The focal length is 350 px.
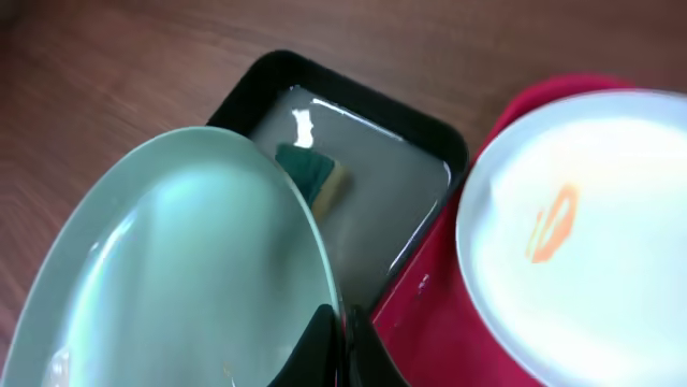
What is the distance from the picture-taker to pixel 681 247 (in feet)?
0.665

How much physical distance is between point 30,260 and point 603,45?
0.528m

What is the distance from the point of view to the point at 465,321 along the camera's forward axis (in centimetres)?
21.9

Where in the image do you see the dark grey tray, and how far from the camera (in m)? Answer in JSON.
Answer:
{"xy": [354, 91], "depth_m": 0.263}

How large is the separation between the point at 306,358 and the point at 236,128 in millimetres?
255

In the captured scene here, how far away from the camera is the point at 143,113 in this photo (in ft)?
1.167

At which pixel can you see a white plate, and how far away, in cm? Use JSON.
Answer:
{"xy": [581, 226], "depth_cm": 21.9}

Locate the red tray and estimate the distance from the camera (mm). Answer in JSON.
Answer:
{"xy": [428, 295], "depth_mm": 230}

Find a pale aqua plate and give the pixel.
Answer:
(184, 252)

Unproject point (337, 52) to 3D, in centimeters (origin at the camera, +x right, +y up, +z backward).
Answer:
(-0.3, 12.8, -31.9)

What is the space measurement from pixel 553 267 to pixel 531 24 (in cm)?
19.3

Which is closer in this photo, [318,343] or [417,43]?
[318,343]

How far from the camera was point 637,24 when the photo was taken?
256 millimetres

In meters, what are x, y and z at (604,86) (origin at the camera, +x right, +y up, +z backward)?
(0.177, 0.071, -0.231)

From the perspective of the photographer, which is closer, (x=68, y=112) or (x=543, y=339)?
(x=543, y=339)

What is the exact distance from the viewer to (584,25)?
0.266 m

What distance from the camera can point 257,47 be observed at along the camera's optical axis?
1.136ft

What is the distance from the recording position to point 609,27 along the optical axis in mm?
261

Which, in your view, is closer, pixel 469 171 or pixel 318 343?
pixel 318 343

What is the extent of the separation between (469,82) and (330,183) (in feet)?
0.447

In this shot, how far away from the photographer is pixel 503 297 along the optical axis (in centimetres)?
21.7
